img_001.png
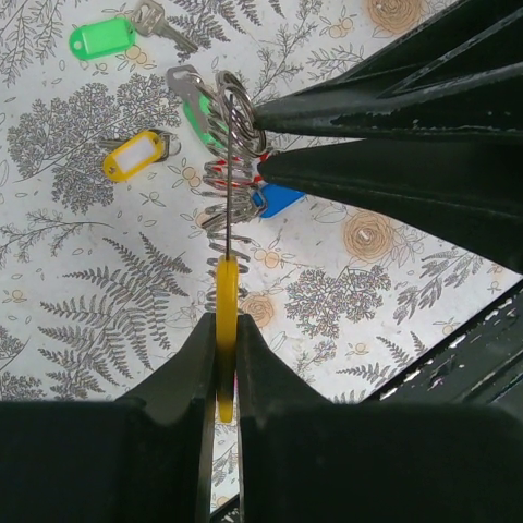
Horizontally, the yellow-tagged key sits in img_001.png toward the left.
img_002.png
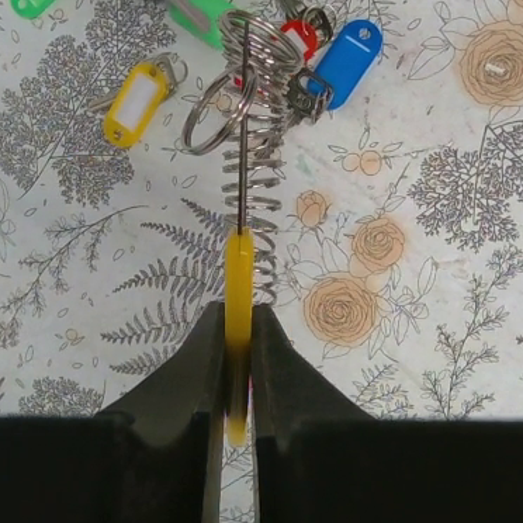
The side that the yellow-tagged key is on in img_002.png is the left.
